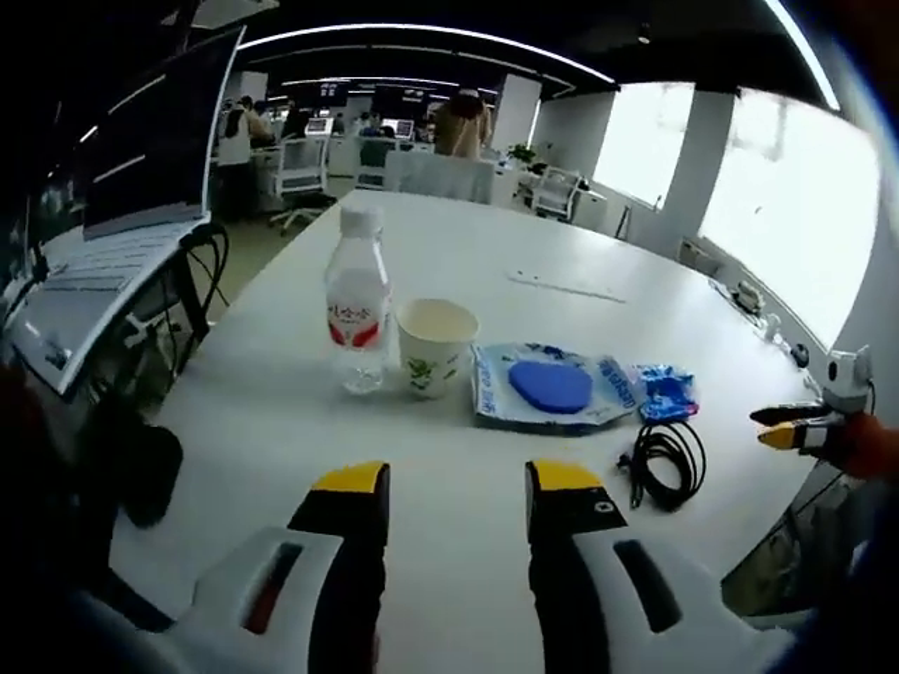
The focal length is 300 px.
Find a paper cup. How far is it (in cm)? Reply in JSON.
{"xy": [436, 347], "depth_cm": 24.5}
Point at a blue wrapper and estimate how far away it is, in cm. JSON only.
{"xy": [665, 391], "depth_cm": 34.6}
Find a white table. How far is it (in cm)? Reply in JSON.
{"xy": [558, 230], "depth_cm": 96.1}
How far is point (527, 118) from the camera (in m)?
4.567
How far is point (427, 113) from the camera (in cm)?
267.6
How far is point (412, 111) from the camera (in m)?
2.628
